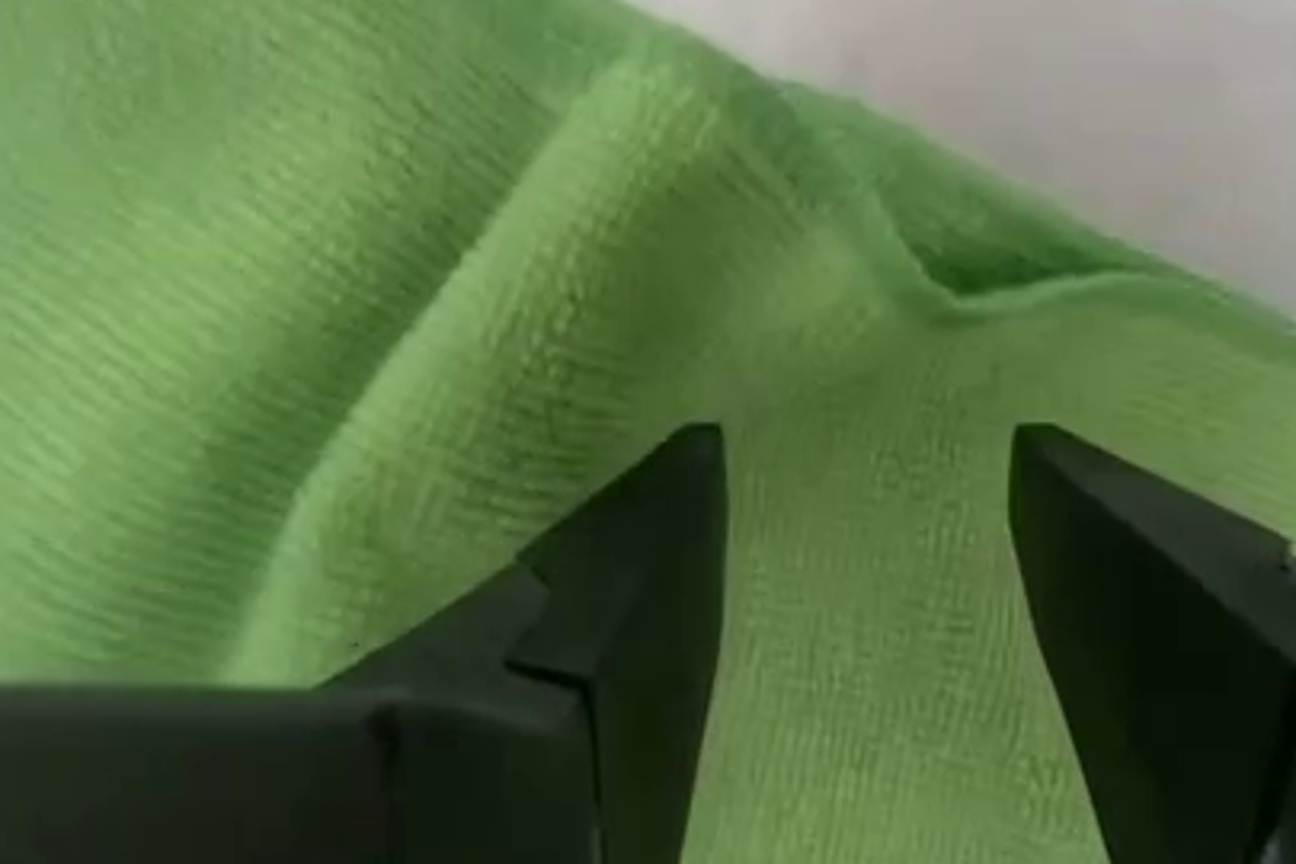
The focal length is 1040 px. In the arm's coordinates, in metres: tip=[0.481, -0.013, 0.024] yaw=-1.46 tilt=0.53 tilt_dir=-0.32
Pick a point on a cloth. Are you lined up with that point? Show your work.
Cloth: pixel (280, 232)
Spot straight below the gripper: (813, 485)
Gap right in the picture ≈ -0.066 m
Gap up in the picture ≈ 0.030 m
Picture right, in the arm's axes = (cos(yaw), sin(yaw)) = (cos(-1.46), sin(-1.46)) = (0.111, -0.994)
Picture up, in the arm's axes = (-sin(yaw), cos(yaw)) = (0.994, 0.111)
Move = gap right × picture right + gap up × picture up = -0.066 × (0.111, -0.994) + 0.030 × (0.994, 0.111) = (0.022, 0.069) m
New position = tip + move = (0.481, -0.013) + (0.022, 0.069) = (0.503, 0.056) m
Distance to move = √(0.022² + 0.069²) = 0.072 m
Lined up (within 0.02 m)? 0.072 ≥ 0.02, so no
